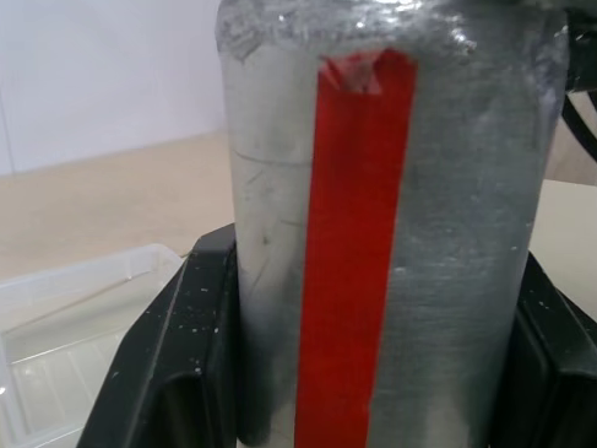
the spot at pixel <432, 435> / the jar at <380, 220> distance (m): 0.03
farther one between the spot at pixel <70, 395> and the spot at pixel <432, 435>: spot at pixel <70, 395>
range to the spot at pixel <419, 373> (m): 0.06
